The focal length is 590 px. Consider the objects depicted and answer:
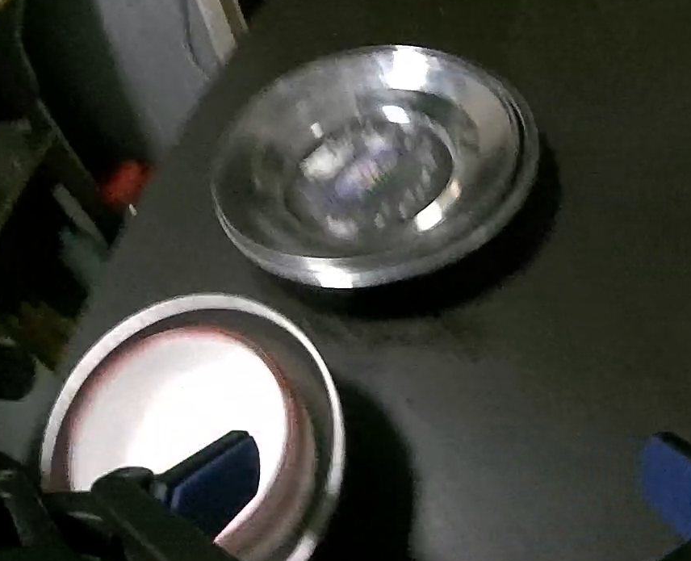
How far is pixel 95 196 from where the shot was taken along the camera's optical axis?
1.340 m

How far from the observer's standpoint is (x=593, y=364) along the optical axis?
24.0cm

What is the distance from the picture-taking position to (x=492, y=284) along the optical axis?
27.6 centimetres

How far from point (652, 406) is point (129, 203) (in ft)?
4.105

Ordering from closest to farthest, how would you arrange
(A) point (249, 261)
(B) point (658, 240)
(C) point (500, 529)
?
(C) point (500, 529) < (B) point (658, 240) < (A) point (249, 261)

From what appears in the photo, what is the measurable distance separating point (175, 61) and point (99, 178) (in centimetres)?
38.8

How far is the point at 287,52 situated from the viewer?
1.420 feet

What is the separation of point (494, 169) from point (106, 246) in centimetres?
129.1

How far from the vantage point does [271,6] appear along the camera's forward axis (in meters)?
0.485

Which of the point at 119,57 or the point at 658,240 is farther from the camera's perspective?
the point at 119,57

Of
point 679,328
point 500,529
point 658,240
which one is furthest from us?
point 658,240

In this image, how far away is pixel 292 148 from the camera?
34.0 cm

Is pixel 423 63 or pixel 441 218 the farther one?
pixel 423 63

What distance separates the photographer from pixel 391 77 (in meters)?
0.339

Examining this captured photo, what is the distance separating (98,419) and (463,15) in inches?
14.43

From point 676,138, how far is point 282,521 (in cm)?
29.0

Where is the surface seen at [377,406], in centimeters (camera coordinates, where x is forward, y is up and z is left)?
(25.5, -5.4, -1.3)

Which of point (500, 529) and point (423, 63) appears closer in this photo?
point (500, 529)

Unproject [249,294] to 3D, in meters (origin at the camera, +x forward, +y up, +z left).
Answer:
(0.307, -0.007, 0.050)

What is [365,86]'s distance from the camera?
344mm

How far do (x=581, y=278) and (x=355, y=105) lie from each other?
16.7 cm

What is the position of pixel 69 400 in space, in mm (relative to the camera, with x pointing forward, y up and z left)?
(211, -45, 108)

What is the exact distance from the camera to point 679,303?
24.4 cm
